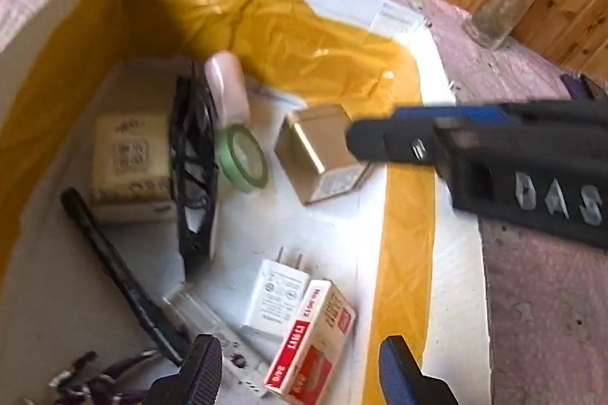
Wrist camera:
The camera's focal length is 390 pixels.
Moving your eyes upward from the bottom of the picture, which do you hit first: the white charger @ <278, 292> or the green tape roll @ <241, 158>?
Options: the white charger | the green tape roll
the white charger
If the image is revealed gradually from the bottom up, which of the white charger @ <278, 292> or the green tape roll @ <241, 158> appears first?
Options: the green tape roll | the white charger
the white charger
